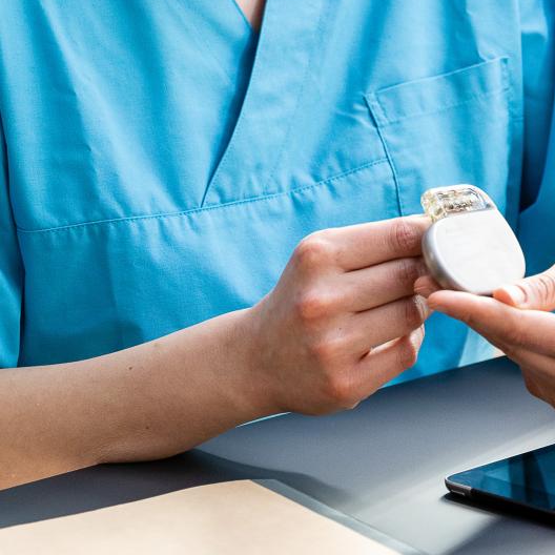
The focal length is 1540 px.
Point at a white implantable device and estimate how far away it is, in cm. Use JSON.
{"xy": [469, 241], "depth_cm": 83.8}
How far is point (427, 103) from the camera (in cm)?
110.8
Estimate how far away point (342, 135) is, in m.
1.066
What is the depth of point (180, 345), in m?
0.885
